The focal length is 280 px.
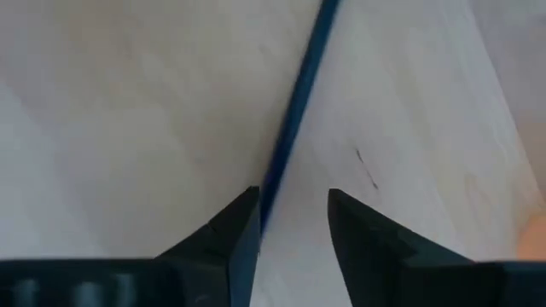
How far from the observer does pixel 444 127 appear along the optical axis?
0.122 m

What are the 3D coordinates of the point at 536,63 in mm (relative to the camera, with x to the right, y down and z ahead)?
(119, -40, 124)

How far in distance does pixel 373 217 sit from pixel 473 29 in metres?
0.102

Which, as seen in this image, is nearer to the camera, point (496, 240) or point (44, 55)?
point (44, 55)

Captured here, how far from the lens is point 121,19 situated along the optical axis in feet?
0.345

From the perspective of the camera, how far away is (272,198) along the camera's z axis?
0.117m

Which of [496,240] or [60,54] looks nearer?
[60,54]

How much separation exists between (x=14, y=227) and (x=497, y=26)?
0.218 meters

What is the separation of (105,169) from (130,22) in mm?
58

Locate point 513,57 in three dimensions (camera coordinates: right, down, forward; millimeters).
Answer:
(108, -43, 122)

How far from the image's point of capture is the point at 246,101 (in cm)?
11.2

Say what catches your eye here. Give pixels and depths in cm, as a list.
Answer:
- thin dark blue-grey pencil (299, 102): 11.4 cm

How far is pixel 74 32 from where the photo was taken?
0.104 metres

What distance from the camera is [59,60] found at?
0.342 feet

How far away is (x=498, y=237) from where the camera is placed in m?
0.129

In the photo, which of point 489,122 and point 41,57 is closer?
point 41,57

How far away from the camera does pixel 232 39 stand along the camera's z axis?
11.0cm

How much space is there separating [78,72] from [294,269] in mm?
118
